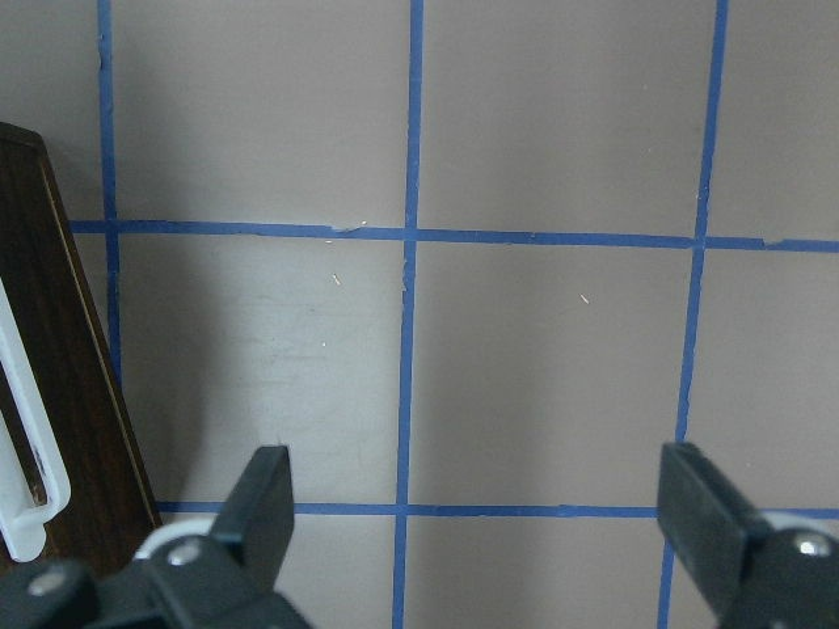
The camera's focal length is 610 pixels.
The handle @ 21,518: how do the jaws need to move on all three axes to get there? (Unit: inches) Answer: 9.5 inches to the left, 4.3 inches down, 6.0 inches forward
